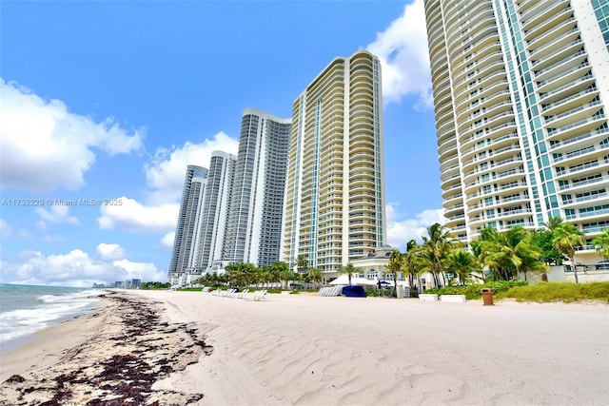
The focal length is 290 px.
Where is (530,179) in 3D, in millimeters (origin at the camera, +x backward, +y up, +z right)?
(-45531, 3768, 35799)

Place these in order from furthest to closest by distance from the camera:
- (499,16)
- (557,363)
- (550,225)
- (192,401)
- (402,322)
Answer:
(499,16), (550,225), (402,322), (557,363), (192,401)

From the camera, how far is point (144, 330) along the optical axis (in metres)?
11.9

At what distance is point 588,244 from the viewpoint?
1512 inches

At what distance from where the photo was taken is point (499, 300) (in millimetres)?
21859

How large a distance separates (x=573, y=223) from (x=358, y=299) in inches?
1320

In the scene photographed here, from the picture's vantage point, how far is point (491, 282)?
1006 inches

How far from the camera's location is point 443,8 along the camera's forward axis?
65938mm

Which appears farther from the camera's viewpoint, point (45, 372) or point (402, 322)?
point (402, 322)

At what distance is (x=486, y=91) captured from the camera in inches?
2098

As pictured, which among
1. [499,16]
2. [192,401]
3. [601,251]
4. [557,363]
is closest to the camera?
[192,401]

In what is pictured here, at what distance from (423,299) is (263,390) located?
2993 cm

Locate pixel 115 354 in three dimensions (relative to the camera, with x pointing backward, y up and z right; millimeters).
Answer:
(-7613, -4007, -5003)

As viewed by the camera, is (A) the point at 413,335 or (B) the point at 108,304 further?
(B) the point at 108,304

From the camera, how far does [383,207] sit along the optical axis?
259 ft

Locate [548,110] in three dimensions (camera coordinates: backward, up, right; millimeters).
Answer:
(-44281, 14220, 37601)

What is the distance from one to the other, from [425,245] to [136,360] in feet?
112

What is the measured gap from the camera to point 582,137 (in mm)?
41406

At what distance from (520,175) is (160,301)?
5688 cm

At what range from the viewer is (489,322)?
33.1 ft

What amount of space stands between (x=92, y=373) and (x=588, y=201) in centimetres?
5292

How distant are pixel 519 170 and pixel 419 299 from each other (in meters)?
32.6

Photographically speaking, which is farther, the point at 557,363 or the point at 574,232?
the point at 574,232
